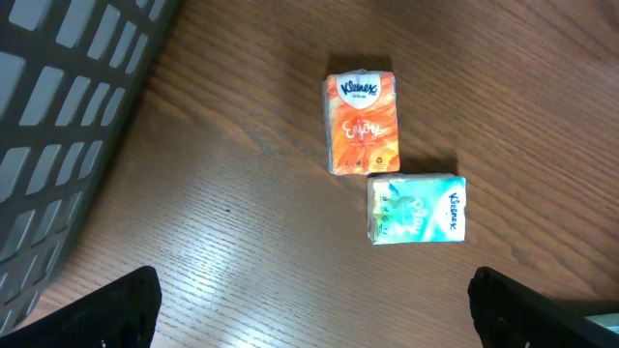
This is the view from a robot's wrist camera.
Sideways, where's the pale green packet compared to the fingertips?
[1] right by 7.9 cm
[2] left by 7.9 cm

1

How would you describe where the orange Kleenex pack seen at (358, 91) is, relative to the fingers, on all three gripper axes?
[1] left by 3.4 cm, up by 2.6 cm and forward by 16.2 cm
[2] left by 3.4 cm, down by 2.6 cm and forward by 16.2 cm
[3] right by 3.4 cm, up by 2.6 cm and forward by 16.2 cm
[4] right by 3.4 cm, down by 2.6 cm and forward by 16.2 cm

3

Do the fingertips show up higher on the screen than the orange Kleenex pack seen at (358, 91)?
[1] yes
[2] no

2

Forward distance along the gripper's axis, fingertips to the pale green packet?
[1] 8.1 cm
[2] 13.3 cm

2

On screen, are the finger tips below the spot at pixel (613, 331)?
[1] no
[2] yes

1

